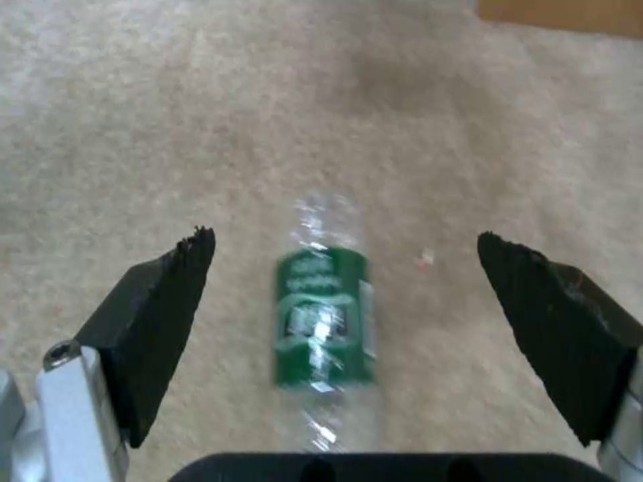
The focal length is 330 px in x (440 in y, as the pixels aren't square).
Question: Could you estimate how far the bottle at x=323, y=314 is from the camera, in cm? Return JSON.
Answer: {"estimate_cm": 18.5}

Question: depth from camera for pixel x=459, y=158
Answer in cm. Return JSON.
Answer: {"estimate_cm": 32.6}

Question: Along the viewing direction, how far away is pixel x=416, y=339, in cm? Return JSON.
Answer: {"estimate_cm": 24.9}

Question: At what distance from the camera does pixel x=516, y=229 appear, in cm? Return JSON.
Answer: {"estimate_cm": 30.6}

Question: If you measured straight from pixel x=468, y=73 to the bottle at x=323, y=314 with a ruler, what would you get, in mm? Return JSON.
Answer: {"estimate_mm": 313}

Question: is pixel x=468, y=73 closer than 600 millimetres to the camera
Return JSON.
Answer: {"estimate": true}

